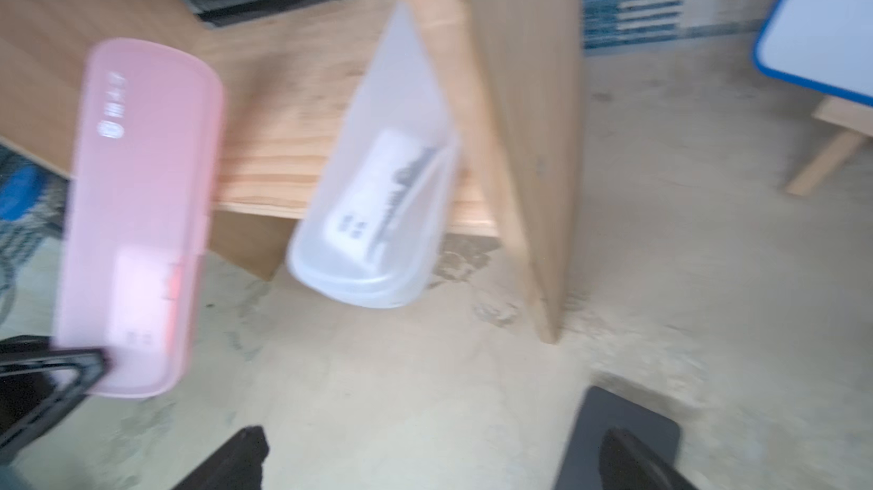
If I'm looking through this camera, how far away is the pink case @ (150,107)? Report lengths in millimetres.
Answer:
It's 233 millimetres away.
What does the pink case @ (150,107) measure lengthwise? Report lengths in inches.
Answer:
Looks like 8.7 inches.
